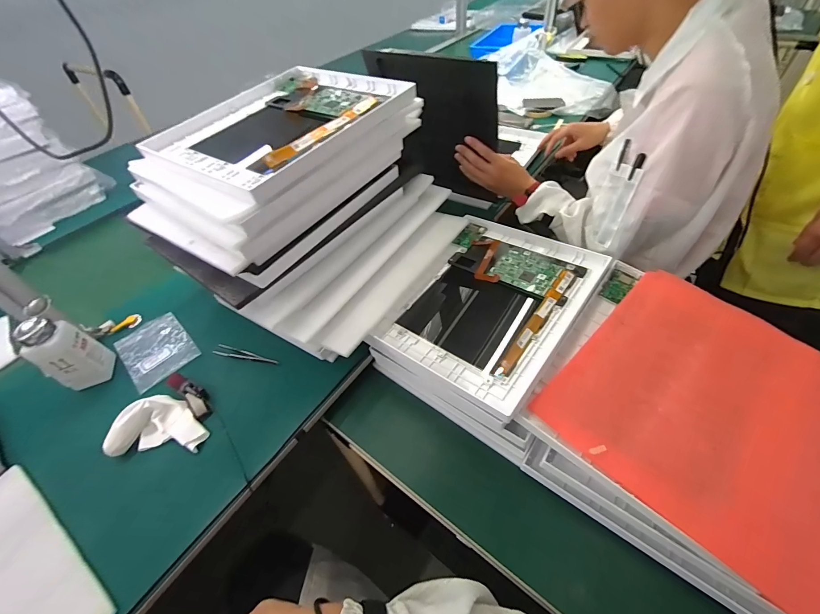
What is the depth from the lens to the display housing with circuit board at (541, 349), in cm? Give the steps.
Edges: (535, 234), (433, 393)
Physical size across the line of sight ≈ 27.7 cm
Apparent size = √((535 − 433)² + (393 − 234)²) = 189 px
Focal length ≈ 350 px
Depth = focal length × physical size / apparent size = 350 × 27.7 / 189 = 51.3 cm
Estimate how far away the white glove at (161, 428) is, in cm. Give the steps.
Edges: (103, 441), (209, 435)
Physical size across the line of sight ≈ 14.3 cm
Apparent size = √((209 − 103)² + (441 − 435)²) = 106 px
Depth = focal length × physical size / apparent size = 350 × 14.3 / 106 = 47.2 cm
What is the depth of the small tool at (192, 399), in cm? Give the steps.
Edges: (174, 373), (210, 415)
Physical size across the line of sight ≈ 8.0 cm
Apparent size = √((210 − 174)² + (415 − 373)²) = 55 px
Depth = focal length × physical size / apparent size = 350 × 8.0 / 55 = 50.9 cm
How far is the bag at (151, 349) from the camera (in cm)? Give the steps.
Edges: (126, 370), (186, 331)
Physical size across the line of sight ≈ 11.9 cm
Apparent size = √((186 − 126)² + (370 − 331)²) = 72 px
Depth = focal length × physical size / apparent size = 350 × 11.9 / 72 = 57.8 cm
